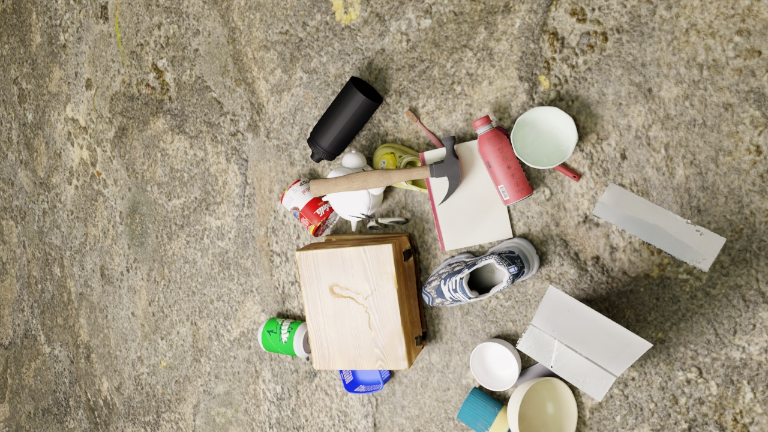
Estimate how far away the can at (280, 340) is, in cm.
139.2
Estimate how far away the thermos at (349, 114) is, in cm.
121.7
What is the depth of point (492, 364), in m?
1.123
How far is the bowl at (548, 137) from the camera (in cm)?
102.0
